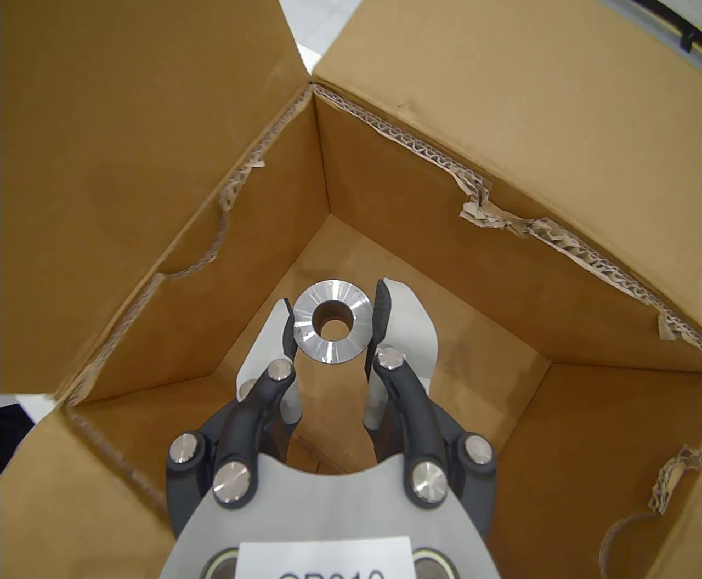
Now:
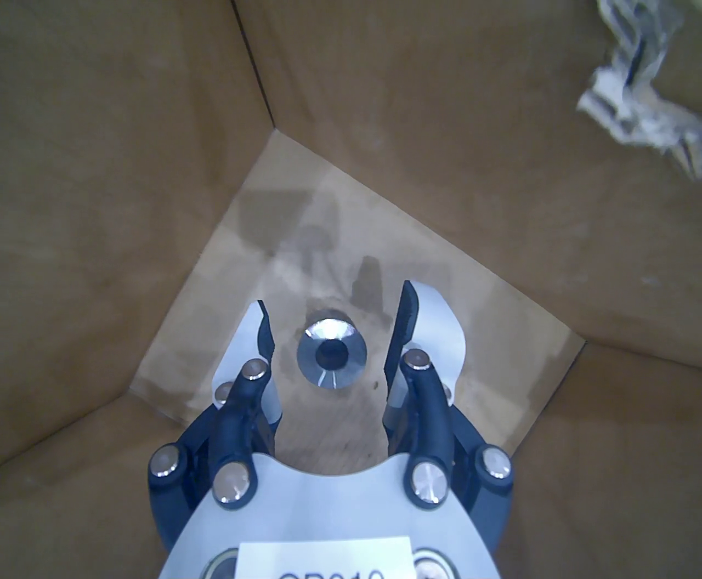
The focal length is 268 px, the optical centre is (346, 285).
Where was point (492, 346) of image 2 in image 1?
[475, 360]
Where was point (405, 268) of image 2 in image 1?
hidden
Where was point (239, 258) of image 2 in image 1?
[302, 289]
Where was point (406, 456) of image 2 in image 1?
on the gripper
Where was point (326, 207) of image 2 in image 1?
[358, 259]
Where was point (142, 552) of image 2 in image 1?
hidden
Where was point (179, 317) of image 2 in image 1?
[260, 324]
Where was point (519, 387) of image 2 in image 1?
[498, 395]
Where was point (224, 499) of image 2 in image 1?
on the gripper
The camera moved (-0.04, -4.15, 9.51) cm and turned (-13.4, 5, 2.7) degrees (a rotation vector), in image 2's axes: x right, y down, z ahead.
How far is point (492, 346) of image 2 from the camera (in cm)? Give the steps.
Match in image 1: (475, 360)
Lens distortion: small
With the camera's turn undone = (475, 360) rotated by (13.4, -5, -2.7) degrees = (445, 289)
Parallax in y = 289 - 346 = -57 px
Pixels from centre = 289 - 285 = 4 px
Depth = (focal length × move down - pixels from centre × move ahead) / parallax = (268 × (-4.15) - 4 × 9.51) / (-57) = (-1112.2 - 38.04) / (-57) = -1150.24 / (-57) = 20.2 cm
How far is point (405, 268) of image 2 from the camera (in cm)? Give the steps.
Match in image 1: hidden, so can't triangulate
Depth by eye ≈ 19.4 cm
